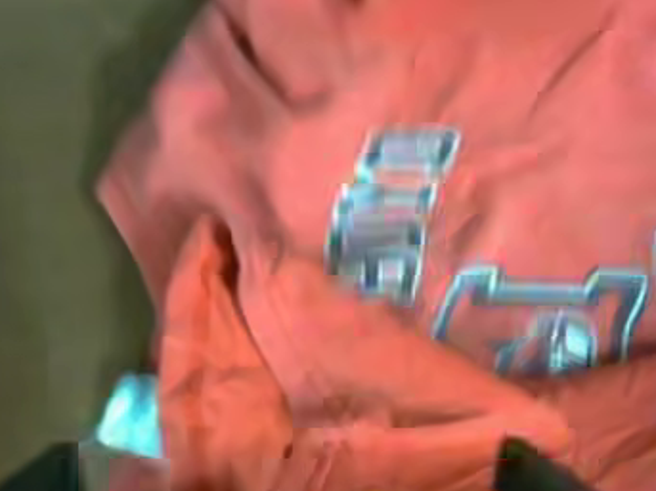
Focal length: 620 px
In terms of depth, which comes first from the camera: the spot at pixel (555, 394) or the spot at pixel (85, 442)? the spot at pixel (85, 442)
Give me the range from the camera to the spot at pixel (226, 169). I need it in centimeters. about 25.7 centimeters
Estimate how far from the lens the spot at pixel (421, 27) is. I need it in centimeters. about 30.5 centimeters
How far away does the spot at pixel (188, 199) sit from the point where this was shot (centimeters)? about 25.6 centimeters
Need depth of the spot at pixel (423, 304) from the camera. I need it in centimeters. about 29.0 centimeters
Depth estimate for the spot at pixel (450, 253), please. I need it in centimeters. about 29.6 centimeters
